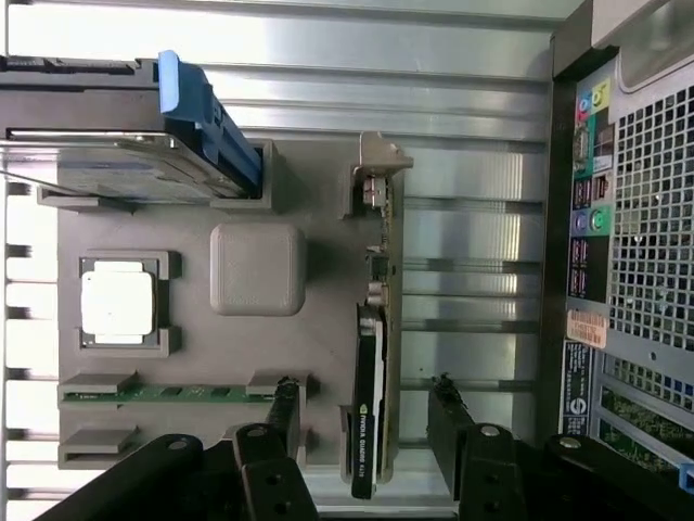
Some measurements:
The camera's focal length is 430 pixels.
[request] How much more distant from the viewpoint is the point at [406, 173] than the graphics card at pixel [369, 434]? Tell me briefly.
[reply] Looks like 77mm.
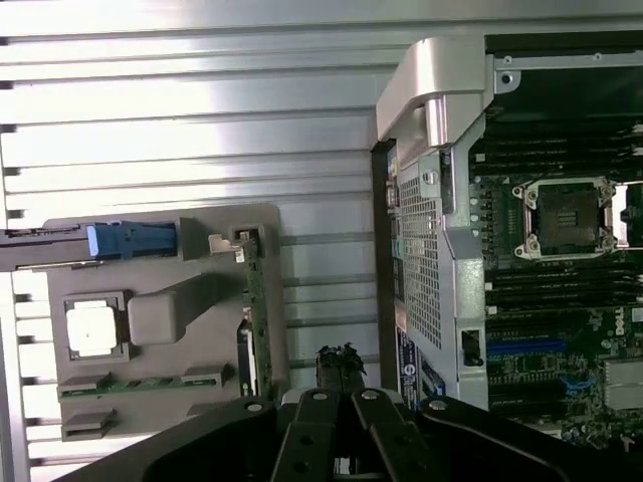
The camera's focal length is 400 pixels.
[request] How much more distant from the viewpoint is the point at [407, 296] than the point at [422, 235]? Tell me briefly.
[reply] Looks like 51mm.
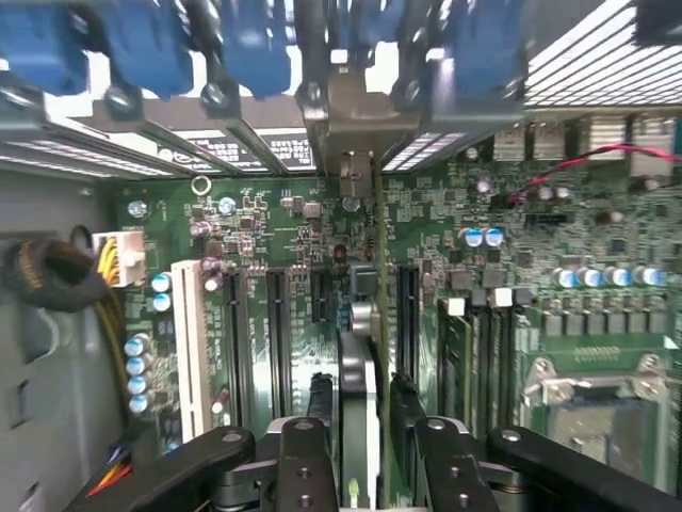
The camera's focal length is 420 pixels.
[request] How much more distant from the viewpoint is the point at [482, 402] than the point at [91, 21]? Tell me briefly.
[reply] Looks like 129mm.
